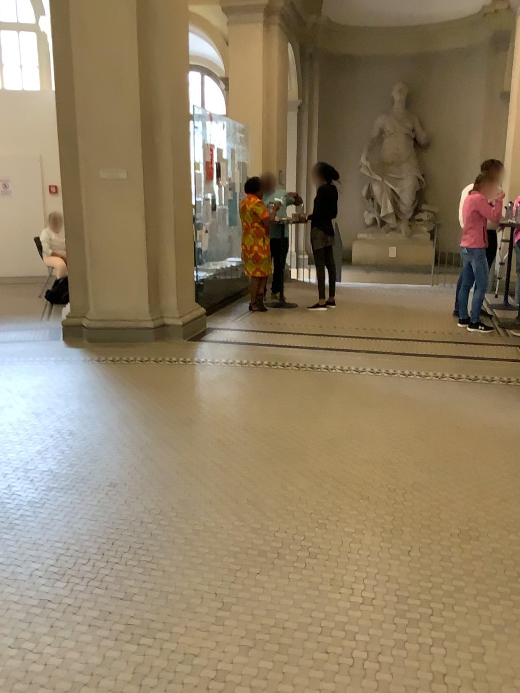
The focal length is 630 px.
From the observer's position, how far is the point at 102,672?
1.87m

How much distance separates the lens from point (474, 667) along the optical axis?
6.25ft

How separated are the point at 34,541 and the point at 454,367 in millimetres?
3460

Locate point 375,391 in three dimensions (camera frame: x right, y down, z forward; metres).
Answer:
(0.83, 0.33, 4.53)

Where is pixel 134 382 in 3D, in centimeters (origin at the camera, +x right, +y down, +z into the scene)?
(-95, 27, 473)

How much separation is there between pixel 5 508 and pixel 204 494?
2.99 ft

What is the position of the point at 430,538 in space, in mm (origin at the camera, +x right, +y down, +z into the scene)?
(712, 799, 2615)

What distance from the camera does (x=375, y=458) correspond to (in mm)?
3399

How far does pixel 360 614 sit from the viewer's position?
2.13 metres

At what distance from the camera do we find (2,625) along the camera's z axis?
2074 millimetres

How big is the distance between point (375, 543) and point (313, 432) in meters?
1.25

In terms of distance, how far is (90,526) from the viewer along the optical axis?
2687mm

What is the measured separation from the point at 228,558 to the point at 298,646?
1.79 feet

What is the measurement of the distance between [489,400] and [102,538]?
9.49 feet

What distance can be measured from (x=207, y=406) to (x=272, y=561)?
1.89 meters

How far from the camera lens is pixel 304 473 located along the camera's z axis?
3225 mm

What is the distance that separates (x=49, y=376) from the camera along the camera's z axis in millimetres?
4853

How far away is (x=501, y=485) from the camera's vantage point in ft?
10.2
